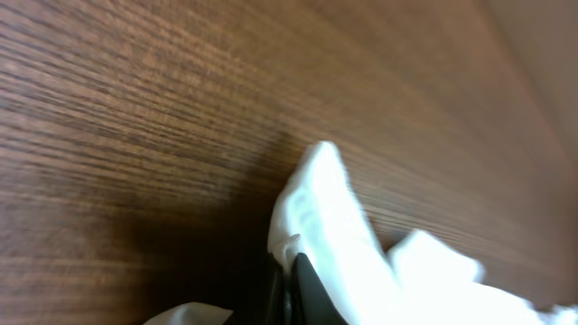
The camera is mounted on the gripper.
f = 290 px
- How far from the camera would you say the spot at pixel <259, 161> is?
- The camera is 11 cm from the spot at pixel <259, 161>.
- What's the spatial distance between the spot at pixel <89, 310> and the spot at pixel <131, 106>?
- It comes to 6 cm.
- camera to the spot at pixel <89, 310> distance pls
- 8 cm from the camera.
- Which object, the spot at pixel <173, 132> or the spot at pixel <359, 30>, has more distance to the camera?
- The spot at pixel <359, 30> is further away.
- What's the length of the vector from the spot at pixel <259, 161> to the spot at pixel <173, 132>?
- Best guess: 3 cm.
